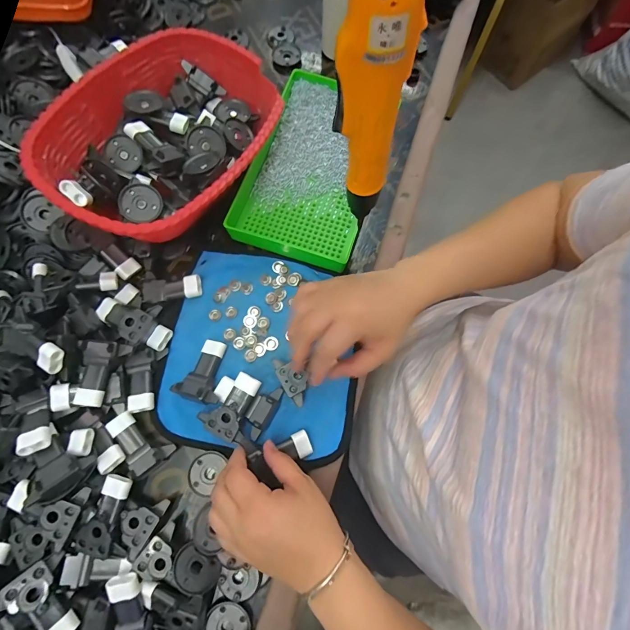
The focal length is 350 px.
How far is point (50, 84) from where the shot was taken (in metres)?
0.436

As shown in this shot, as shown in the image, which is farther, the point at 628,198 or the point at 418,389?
the point at 418,389

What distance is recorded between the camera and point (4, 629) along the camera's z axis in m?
0.303

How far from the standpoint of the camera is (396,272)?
1.119 ft

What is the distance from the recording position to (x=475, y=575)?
22.9 centimetres

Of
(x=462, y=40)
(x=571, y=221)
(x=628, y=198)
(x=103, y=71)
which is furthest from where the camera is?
(x=462, y=40)

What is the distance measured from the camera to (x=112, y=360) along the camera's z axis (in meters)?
0.346

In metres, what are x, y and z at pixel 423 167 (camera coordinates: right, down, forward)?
(0.138, -0.187, 0.441)

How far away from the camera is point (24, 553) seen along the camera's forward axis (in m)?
0.315

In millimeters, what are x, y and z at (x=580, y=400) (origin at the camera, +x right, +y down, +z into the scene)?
(155, 50, 202)

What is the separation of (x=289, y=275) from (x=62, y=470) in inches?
11.25

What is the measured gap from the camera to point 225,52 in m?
0.419

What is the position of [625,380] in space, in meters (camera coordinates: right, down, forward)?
(0.168, 0.035, 0.188)

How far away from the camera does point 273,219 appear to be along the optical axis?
0.421 m

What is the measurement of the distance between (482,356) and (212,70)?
1.504 ft

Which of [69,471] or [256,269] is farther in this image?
[256,269]

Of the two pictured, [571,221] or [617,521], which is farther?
[571,221]

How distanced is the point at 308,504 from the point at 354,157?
0.909 feet

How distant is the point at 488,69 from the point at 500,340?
1894mm

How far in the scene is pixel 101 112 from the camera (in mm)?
384

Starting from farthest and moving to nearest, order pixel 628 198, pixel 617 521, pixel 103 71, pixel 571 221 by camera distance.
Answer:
1. pixel 103 71
2. pixel 571 221
3. pixel 628 198
4. pixel 617 521

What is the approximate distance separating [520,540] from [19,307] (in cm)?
44.2

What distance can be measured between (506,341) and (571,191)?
7.42 inches
